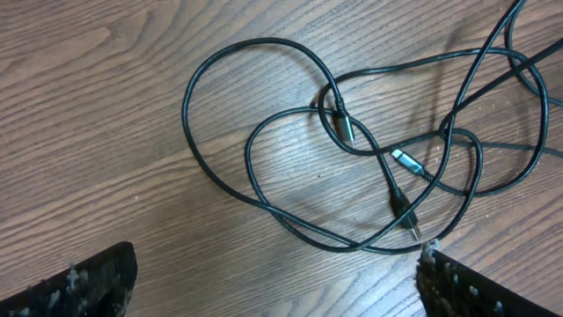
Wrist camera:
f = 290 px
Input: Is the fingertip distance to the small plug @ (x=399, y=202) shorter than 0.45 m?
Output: Yes.
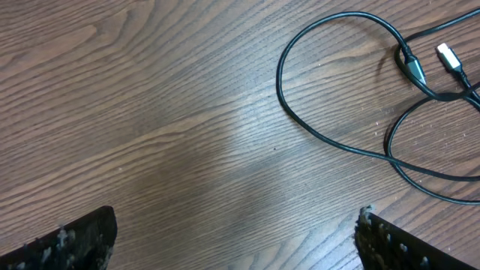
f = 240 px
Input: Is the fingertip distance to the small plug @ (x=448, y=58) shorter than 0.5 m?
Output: Yes.
